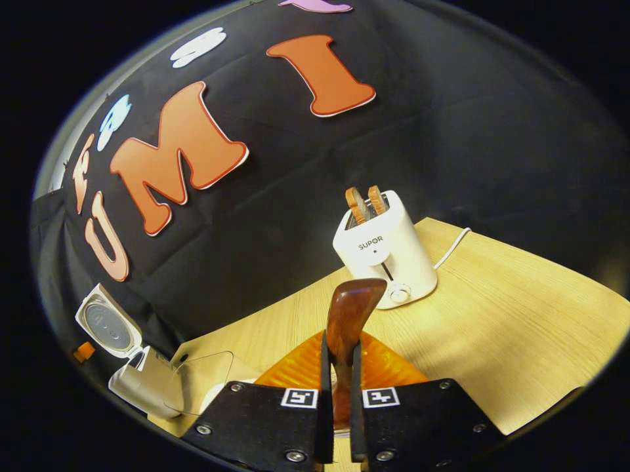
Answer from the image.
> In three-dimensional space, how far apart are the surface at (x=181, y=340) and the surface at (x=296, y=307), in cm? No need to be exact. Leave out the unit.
61
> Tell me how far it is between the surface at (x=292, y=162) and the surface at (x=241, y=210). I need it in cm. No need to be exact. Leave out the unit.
16
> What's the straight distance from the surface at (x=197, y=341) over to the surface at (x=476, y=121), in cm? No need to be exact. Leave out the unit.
117
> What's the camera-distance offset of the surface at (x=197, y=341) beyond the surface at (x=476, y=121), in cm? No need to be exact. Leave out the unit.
31
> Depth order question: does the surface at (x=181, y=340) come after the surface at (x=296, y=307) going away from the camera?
yes
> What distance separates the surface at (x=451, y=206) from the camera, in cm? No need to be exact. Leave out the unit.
48
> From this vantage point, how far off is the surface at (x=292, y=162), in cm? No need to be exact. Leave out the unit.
42
